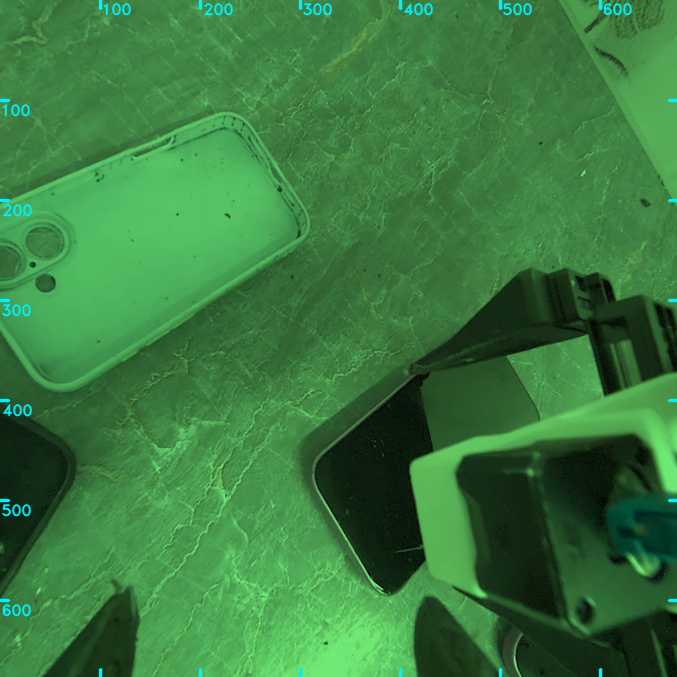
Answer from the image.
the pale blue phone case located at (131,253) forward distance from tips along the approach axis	13.8 centimetres
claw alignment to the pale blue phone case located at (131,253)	left 6.4 centimetres, up 4.3 centimetres
